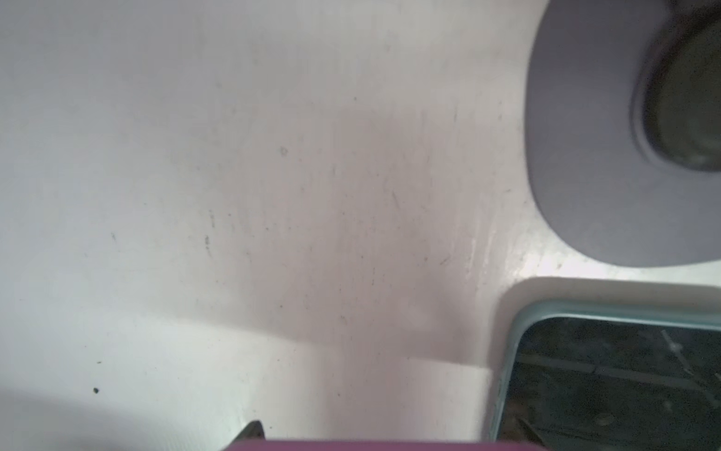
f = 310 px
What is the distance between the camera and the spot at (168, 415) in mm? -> 150 mm.
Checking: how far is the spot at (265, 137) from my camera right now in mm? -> 97 mm.
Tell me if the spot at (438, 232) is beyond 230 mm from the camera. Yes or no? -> No.
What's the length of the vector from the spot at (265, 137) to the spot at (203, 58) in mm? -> 25 mm.
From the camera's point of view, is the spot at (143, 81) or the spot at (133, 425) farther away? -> The spot at (133, 425).
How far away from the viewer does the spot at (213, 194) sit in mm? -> 105 mm.
